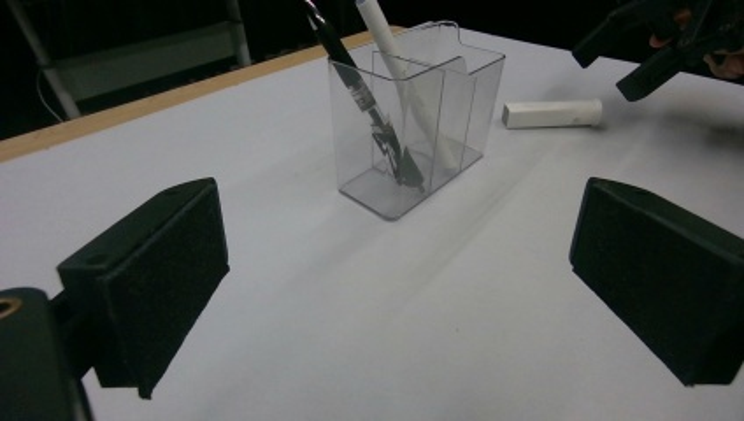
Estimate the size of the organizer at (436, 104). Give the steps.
True size ≈ 12.9 cm
Edges: (414, 29), (426, 198)
Size in the image = √((426 − 414)² + (198 − 29)²) = 169 px
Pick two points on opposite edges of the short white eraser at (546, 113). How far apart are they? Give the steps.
True size ≈ 9.2 cm
Edges: (502, 115), (600, 112)
Size in the image = √((600 − 502)² + (115 − 112)²) = 98 px
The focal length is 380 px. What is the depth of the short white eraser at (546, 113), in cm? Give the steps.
Depth = focal length × true size ÷ size in the image = 380 × 9.2 ÷ 98 = 35.7 cm
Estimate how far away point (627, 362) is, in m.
0.188
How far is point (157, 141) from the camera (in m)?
0.361
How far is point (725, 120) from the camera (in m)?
0.385
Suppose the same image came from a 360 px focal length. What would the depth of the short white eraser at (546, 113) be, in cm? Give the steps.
Depth = focal length × true size ÷ size in the image = 360 × 9.2 ÷ 98 = 33.8 cm
